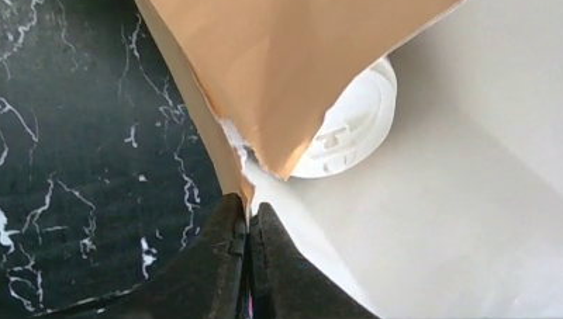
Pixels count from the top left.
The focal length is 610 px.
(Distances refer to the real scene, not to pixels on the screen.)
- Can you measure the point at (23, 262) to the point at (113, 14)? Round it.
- about 18 centimetres
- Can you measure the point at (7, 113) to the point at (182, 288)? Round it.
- about 32 centimetres
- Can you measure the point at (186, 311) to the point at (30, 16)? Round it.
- about 31 centimetres
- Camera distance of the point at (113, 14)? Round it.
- about 37 centimetres
